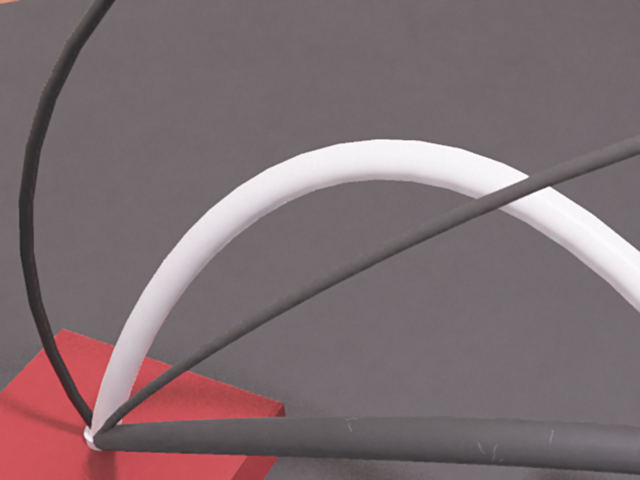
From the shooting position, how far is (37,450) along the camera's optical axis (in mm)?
449

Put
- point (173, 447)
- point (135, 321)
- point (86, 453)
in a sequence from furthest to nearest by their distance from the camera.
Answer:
point (86, 453) > point (135, 321) > point (173, 447)

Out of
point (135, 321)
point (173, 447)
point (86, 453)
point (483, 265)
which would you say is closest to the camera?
point (173, 447)

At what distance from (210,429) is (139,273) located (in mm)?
288

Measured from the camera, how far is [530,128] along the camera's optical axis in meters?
0.663

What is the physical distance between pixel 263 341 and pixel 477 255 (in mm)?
125

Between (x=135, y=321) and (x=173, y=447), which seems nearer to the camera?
(x=173, y=447)

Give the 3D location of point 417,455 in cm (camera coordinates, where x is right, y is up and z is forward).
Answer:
(2.1, -4.8, 23.9)

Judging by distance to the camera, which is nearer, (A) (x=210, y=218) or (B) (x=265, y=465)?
(A) (x=210, y=218)

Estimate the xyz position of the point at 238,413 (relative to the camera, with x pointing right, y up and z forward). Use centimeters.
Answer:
(-3.4, -7.3, 45.7)

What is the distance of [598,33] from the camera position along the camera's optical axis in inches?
29.53

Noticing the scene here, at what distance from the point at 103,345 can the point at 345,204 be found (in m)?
0.179

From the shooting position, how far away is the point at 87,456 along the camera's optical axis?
1.457 ft

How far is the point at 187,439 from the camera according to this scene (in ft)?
1.029

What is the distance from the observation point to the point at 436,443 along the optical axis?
0.235m

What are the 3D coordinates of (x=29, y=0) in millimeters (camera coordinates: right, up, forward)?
(-229, 188, 852)

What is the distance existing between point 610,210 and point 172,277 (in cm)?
31.6

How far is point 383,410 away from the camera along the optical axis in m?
0.491

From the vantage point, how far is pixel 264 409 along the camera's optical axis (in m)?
0.458

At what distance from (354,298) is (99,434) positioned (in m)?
0.171

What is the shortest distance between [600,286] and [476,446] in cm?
33.5

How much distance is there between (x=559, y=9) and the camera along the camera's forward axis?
2.564 ft
